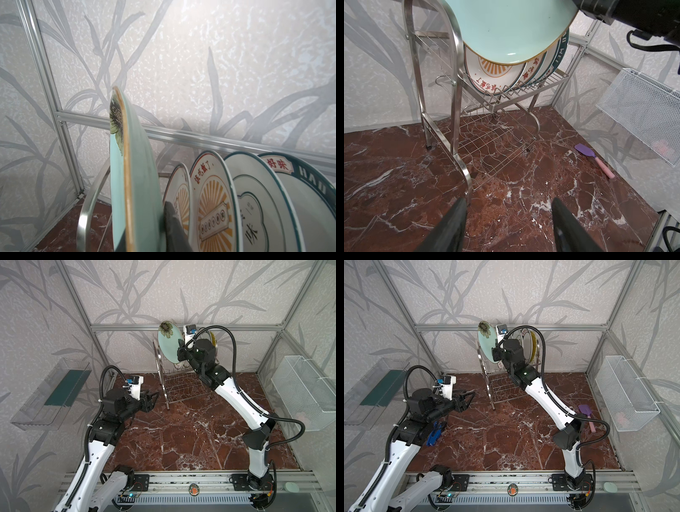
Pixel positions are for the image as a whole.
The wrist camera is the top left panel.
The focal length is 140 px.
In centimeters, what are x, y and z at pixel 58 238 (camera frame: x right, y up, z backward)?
(-41.7, -40.0, -48.8)

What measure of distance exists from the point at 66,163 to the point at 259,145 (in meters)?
0.757

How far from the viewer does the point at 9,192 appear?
427 mm

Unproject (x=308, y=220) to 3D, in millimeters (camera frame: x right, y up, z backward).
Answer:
(166, -107, -192)

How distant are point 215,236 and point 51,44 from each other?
0.661 metres

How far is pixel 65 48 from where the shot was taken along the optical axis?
43.7 cm

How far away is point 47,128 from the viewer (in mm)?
525

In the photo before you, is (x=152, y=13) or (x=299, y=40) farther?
(x=152, y=13)

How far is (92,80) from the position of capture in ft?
1.480

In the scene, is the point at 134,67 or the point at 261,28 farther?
the point at 134,67

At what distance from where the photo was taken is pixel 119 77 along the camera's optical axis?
0.420 meters

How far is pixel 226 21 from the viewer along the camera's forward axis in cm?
30.7

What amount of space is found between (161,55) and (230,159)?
0.275m

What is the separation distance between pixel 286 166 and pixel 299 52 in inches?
8.26

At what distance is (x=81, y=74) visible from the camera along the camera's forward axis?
17.97 inches

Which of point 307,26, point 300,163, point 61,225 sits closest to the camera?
point 300,163

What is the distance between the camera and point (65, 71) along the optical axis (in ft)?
1.546
